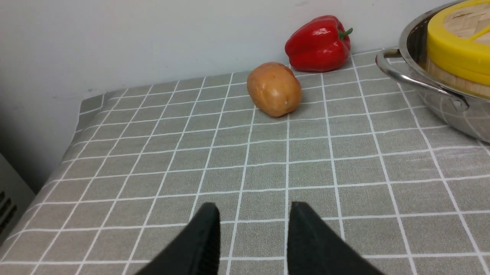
If this picture were rotated 180 degrees, would the lid seen at [458, 28] end up to the left or right of the red pepper seen at [317, 48]?
Answer:
Left
If this photo were turned upside down, would the red pepper seen at [317, 48] show up to the left or right of the lid seen at [458, 28]?
Answer:
Right
Pushing the pot seen at [460, 108] from its left side in the image, would it travel toward the middle or the edge of the photo?
Answer:
The edge
